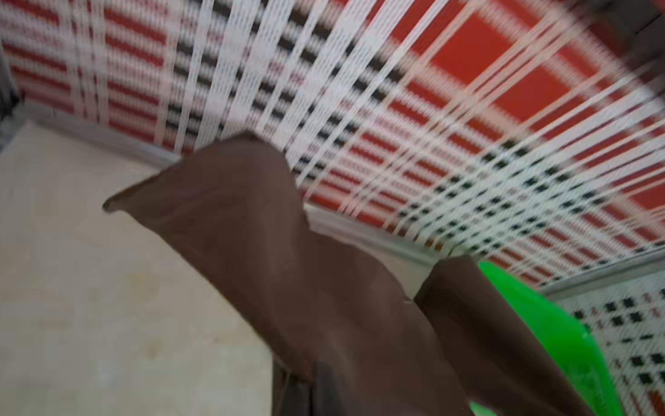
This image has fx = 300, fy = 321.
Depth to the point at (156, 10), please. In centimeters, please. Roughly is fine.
The point at (156, 10) sits about 33 cm away.
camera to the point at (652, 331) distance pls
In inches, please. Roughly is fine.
Depth: 28 in.
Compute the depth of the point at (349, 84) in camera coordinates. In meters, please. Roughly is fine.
It's roughly 0.42 m from the lens.
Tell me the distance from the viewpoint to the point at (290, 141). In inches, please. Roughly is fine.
Close to 20 in.
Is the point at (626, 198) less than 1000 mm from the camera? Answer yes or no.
Yes
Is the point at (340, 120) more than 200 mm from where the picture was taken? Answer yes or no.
Yes
